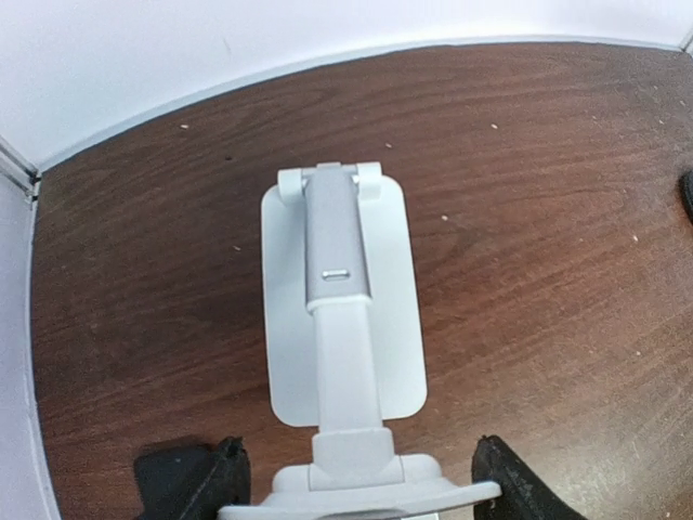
What depth would a depth sensor at the camera report for pixel column 165, row 141 in mm? Just the number.
319
How far do you reckon pixel column 195, row 429 is from pixel column 328, row 410 in mm? Just the number.
191
Looking from the camera, how much further away is pixel column 401, row 153 than pixel column 501, row 365 in mm? Just the number.
62
Pixel column 624, row 155 closer than pixel column 328, row 410?
No
From this vantage point, how far off is pixel column 195, row 429 in mm? Just the number.
231
